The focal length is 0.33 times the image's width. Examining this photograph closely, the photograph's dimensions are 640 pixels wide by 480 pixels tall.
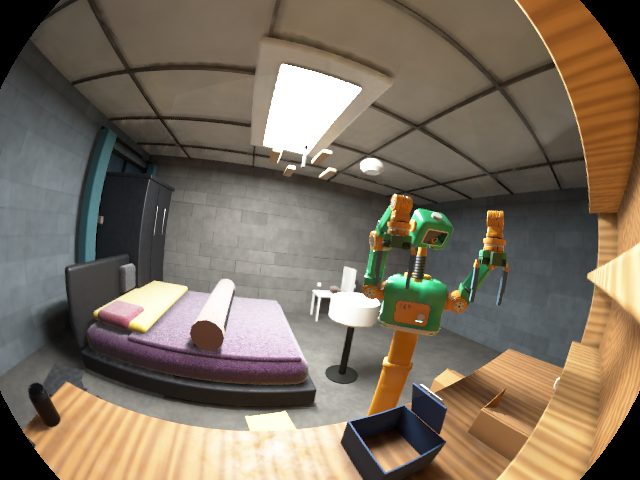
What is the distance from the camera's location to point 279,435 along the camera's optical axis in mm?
388

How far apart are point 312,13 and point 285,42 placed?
0.815 ft

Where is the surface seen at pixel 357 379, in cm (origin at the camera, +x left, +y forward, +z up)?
(-39.6, 189.7, -147.3)

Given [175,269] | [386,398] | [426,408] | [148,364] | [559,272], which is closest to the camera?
[426,408]

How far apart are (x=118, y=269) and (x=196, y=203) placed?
1.94m

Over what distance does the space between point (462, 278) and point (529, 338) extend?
176.3 cm

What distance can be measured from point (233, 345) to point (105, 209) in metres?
2.27

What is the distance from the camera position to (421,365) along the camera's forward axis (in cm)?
217.0

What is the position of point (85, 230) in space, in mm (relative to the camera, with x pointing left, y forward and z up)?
(2602, 1323, 105)

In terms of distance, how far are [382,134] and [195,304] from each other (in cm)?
279.1

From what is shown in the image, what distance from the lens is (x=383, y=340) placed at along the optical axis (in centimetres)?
296.2

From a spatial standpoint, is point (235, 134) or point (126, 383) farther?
point (235, 134)

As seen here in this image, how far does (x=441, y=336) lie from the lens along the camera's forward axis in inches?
122.11

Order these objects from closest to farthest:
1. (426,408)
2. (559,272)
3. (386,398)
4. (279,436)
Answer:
1. (426,408)
2. (279,436)
3. (386,398)
4. (559,272)

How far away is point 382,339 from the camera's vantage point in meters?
3.00

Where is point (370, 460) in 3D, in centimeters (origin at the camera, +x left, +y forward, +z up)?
(-10.5, 26.2, -45.7)

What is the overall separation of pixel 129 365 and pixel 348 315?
194.7 centimetres

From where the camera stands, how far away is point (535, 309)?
6.067ft

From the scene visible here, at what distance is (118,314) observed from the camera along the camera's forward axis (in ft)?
3.56

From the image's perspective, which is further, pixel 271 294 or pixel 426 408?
pixel 271 294

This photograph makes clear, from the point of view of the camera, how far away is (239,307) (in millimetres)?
2356

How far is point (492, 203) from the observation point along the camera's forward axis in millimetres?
2859

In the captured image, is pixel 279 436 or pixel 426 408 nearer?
pixel 426 408
